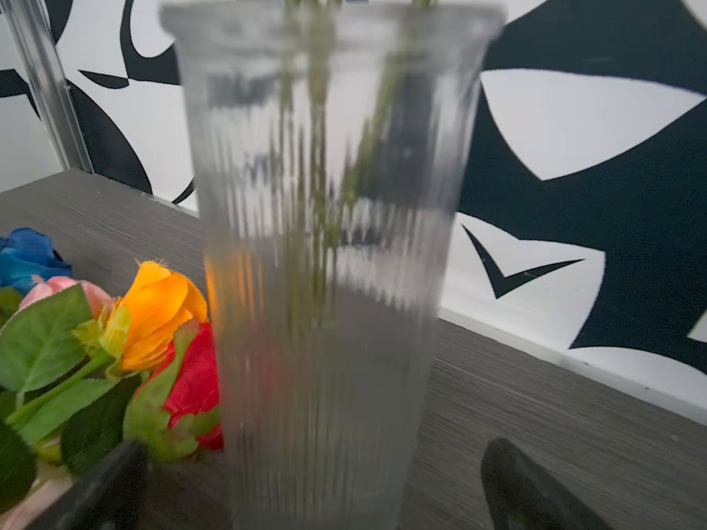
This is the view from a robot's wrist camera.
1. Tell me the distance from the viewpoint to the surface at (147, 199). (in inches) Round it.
16 in
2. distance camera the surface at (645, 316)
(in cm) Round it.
26 cm
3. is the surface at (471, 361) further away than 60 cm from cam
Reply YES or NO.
NO
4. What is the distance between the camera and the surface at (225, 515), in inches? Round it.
7 in
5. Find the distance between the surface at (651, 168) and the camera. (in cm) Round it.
22 cm
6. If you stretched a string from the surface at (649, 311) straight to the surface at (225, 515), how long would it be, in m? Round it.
0.29 m
